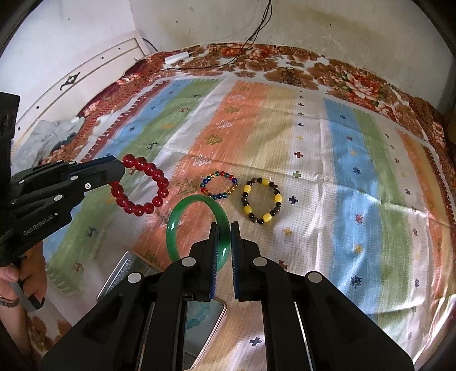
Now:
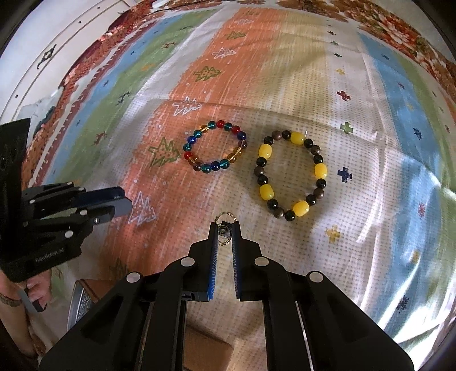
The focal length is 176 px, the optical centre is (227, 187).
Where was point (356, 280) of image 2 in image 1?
[306, 257]
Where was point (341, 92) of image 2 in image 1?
[297, 152]
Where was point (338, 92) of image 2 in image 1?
[295, 152]
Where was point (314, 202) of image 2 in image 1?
[274, 214]
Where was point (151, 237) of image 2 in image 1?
[177, 235]
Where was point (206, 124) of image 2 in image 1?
[214, 173]
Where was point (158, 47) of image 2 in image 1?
[175, 110]
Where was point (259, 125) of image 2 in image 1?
[244, 175]
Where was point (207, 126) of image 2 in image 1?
[214, 174]
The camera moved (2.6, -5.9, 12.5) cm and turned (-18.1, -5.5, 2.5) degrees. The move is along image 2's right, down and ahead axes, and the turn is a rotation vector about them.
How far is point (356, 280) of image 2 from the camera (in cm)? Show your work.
In image 1: (306, 257)
Lens distortion: too large to triangulate
Depth by eye ≈ 11.2 cm
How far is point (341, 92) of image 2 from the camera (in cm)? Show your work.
In image 1: (297, 152)
Lens distortion: too large to triangulate
Depth by eye ≈ 16.8 cm
